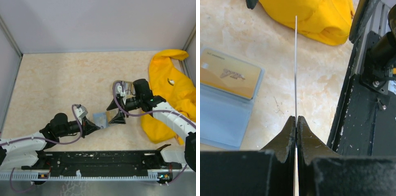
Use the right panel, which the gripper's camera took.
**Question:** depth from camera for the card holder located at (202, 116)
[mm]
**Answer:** 217mm

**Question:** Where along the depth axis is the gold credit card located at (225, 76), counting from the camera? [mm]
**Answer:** 249mm

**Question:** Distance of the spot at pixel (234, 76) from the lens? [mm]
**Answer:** 255mm

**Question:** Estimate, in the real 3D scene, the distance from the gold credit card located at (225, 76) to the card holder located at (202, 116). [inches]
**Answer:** 2.5in

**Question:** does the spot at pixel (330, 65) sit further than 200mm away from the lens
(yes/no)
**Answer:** yes

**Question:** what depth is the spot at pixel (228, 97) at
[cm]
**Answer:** 24.3cm

